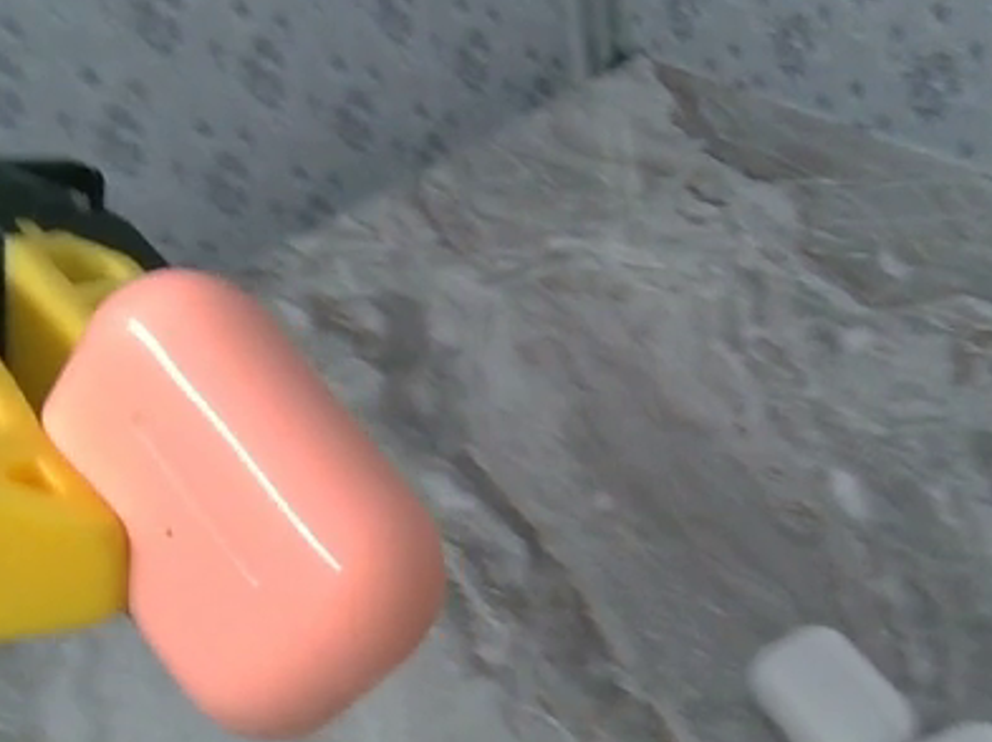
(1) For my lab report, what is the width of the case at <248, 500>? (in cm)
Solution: approx. 3.6 cm
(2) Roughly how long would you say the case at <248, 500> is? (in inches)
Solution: approx. 2.2 in
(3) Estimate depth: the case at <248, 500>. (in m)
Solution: approx. 0.116 m
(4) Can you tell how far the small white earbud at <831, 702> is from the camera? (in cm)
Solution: approx. 36.9 cm
